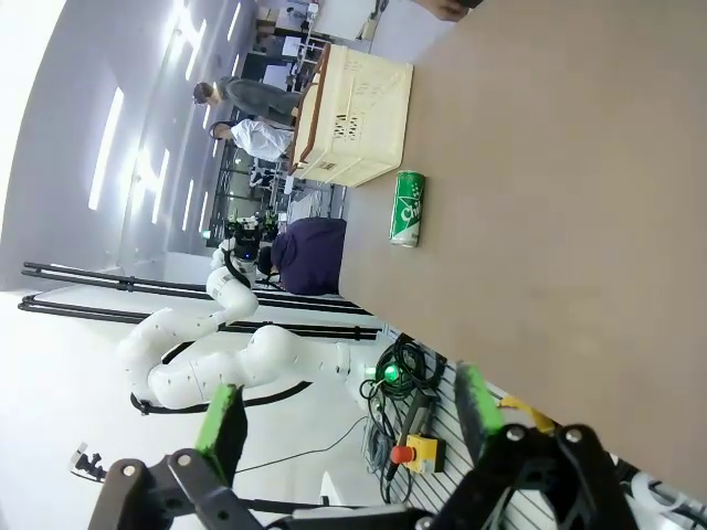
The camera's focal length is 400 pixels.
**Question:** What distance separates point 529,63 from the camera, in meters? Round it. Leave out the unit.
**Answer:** 0.43

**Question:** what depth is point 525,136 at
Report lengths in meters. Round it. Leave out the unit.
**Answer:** 0.44

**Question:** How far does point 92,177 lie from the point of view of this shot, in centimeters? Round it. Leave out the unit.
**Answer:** 241

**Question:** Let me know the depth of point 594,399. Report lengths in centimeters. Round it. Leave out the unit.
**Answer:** 30

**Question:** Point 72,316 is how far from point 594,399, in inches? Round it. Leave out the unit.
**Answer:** 73

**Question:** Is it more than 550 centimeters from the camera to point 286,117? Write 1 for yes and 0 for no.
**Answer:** 0

